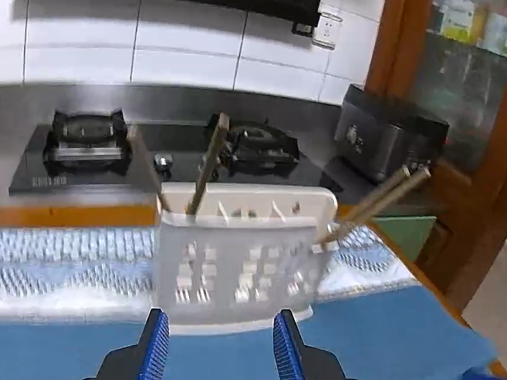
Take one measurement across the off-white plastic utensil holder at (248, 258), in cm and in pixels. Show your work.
Actual size ≈ 15.1 cm
Edges: (244, 323), (247, 186)
Size in the image = sqrt((247 - 244)^2 + (323 - 186)^2) = 137 px
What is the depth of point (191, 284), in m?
0.348
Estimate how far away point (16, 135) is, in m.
0.845
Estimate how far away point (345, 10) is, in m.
1.048
